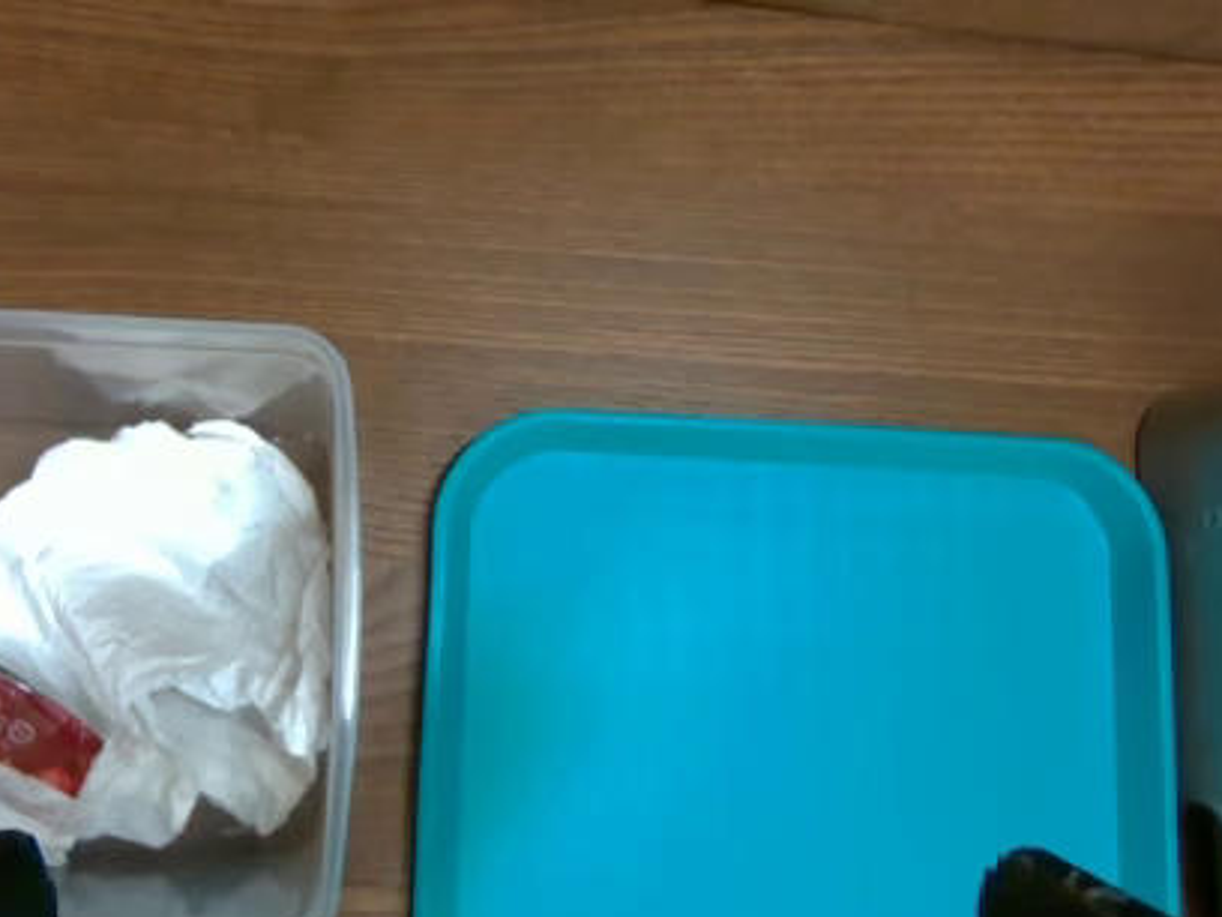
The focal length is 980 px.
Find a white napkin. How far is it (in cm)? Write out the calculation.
Pixel: (154, 555)
Endpoints: (107, 445), (107, 834)
Span in pixels = 834 - 445 = 389 px
Real span ~ 13.8 cm
Distance = focal length * real span / span in pixels = 980 * 13.8 / 389 = 34.8 cm
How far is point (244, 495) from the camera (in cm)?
35.6
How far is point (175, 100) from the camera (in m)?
0.39
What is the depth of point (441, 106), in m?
0.41
